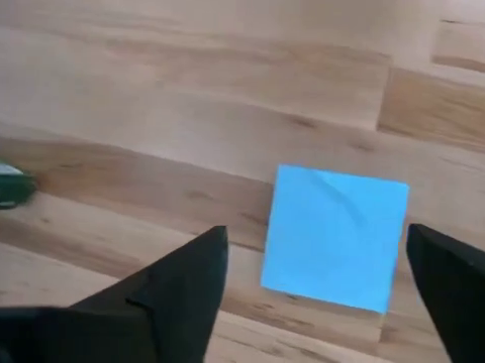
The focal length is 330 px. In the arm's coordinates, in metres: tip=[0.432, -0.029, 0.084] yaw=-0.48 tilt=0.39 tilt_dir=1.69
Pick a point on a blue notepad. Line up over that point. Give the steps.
Blue notepad: at (335, 237)
Going straight down, the gripper lands at: (341, 210)
Error right in the picture ~ -0.003 m
Error up in the picture ~ -0.016 m
Picture right, in the arm's axes = (cos(yaw), sin(yaw)) = (cos(-0.48), sin(-0.48)) = (0.887, -0.462)
Picture up, in the arm's axes = (-sin(yaw), cos(yaw)) = (0.462, 0.887)
Move = error right * picture right + error up * picture up = -0.003 * (0.887, -0.462) + (-0.016) * (0.462, 0.887) = (-0.010, -0.013) m
New position = tip + move = (0.432, -0.029) + (-0.010, -0.013) = (0.422, -0.042) m
Distance to move = sqrt((-0.010)**2 + (-0.013)**2) = 0.016 m
Lined up to begin with (within 0.02 m)? 0.016 < 0.02, so yes
